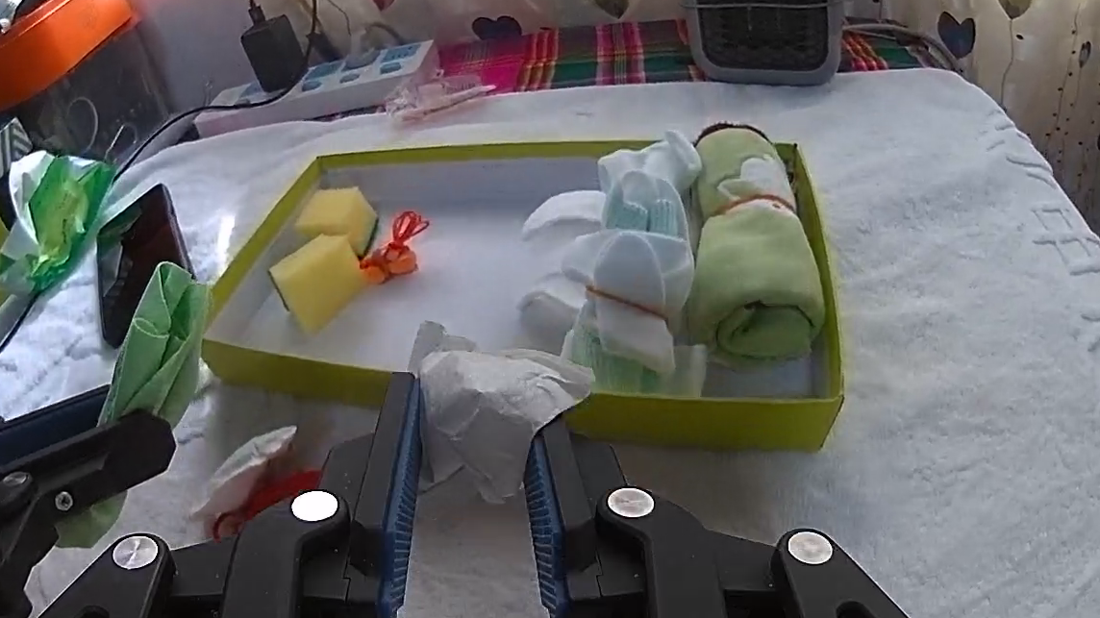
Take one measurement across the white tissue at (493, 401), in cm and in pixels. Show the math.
True span ≈ 2.4 cm
Edges: (472, 478), (507, 351)
Span in the image = √((507 - 472)² + (478 - 351)²) = 132 px
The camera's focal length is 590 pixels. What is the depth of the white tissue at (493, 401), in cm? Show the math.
Depth = focal length × true span / span in the image = 590 × 2.4 / 132 = 10.7 cm
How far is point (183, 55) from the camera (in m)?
0.66
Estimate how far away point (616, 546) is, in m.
0.07
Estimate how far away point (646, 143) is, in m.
0.28
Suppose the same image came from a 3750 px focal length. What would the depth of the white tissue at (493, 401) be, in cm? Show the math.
Depth = focal length × true span / span in the image = 3750 × 2.4 / 132 = 68.2 cm
